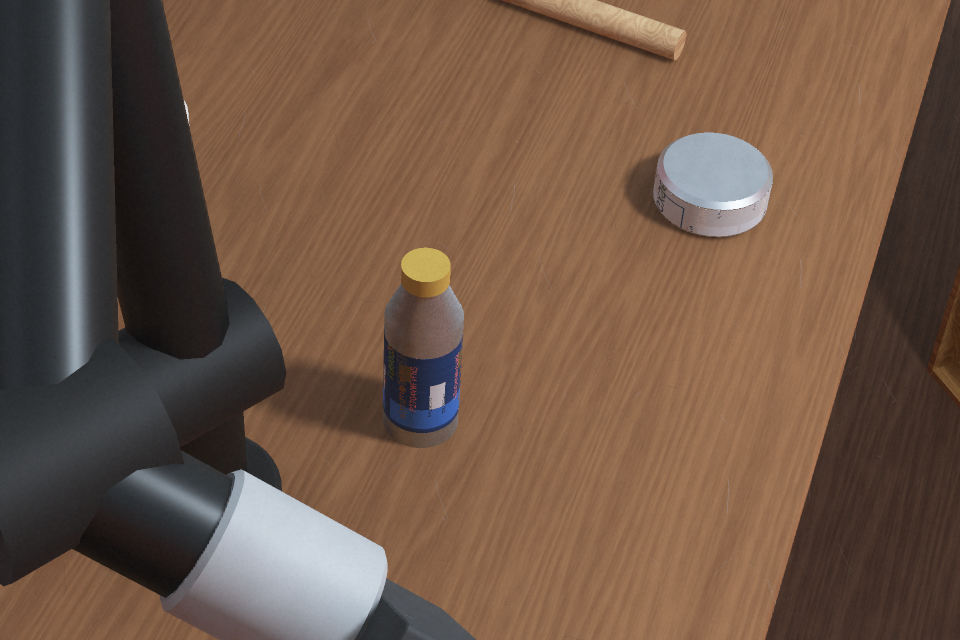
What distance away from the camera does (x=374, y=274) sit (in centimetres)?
134.4

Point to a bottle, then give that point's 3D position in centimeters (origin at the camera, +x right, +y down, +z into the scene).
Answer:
(422, 352), at (-3.5, 2.0, 116.9)

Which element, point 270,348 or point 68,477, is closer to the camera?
point 68,477

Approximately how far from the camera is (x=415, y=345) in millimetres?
1165

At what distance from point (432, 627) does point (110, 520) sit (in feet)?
0.46

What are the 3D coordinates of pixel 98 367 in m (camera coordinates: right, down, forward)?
(-0.155, 0.019, 0.772)

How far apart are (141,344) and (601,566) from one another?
0.32m

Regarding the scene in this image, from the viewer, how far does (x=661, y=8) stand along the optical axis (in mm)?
1580

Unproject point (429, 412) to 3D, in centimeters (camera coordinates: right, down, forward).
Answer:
(-3.2, 5.9, 121.0)

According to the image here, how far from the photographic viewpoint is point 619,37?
1532 millimetres

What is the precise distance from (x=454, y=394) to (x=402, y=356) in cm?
5.5

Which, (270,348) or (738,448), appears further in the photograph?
(738,448)

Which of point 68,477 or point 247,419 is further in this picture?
point 247,419

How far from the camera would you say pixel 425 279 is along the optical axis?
114.1 centimetres

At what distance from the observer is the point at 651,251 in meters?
1.37

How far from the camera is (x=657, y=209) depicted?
140.6 centimetres

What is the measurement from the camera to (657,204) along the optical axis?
1399 mm

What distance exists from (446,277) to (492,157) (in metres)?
0.31
